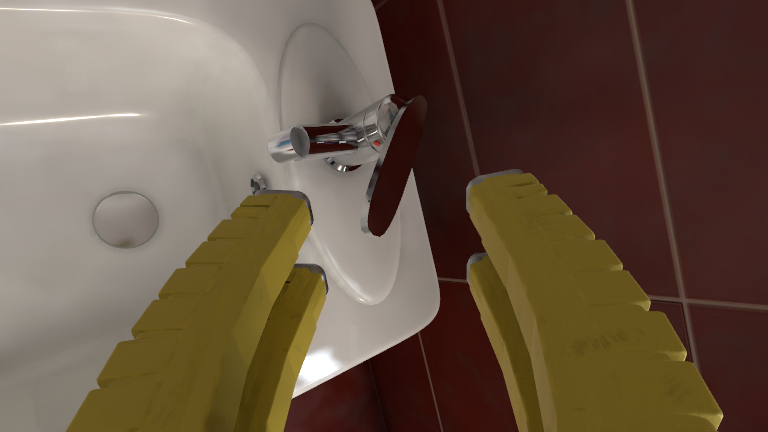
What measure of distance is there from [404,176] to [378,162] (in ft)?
0.07

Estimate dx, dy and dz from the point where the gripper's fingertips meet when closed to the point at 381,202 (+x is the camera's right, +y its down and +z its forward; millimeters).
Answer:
(-4, -19, 141)

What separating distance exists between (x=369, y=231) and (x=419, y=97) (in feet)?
0.40

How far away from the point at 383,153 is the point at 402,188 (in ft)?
0.09

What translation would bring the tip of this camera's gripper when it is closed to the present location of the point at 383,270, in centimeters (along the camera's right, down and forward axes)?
(-0.3, 4.6, 29.6)

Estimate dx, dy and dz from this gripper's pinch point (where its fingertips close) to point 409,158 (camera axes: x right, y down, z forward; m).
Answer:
(0.016, -0.052, 0.166)

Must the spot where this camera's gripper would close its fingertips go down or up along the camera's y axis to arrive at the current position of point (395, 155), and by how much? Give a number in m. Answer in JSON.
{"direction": "up", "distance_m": 0.053}

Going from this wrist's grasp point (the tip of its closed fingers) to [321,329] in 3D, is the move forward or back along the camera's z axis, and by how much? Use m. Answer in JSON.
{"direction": "forward", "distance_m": 0.259}

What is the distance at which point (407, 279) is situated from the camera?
46.5cm

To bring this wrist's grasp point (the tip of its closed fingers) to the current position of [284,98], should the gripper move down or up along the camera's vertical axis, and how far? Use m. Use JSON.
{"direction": "up", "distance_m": 0.118}

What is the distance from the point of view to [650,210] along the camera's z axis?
14.76 inches

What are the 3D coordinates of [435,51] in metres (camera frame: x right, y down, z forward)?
(0.064, -0.203, 0.531)

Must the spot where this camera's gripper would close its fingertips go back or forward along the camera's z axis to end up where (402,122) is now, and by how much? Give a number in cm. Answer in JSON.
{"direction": "forward", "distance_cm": 17.0}

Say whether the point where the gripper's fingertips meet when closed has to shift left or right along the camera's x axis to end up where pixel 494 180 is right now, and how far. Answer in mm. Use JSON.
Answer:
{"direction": "right", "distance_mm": 31}

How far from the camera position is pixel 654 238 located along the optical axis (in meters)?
0.38

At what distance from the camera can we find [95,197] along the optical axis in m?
0.43

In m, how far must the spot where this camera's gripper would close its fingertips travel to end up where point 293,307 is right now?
0.04

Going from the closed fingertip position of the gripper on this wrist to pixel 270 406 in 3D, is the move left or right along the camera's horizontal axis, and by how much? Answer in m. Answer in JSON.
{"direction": "left", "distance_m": 0.031}

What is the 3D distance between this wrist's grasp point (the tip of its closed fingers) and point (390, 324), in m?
0.32

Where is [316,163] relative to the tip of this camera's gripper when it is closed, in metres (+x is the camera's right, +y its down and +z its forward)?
(-0.067, -0.060, 0.260)
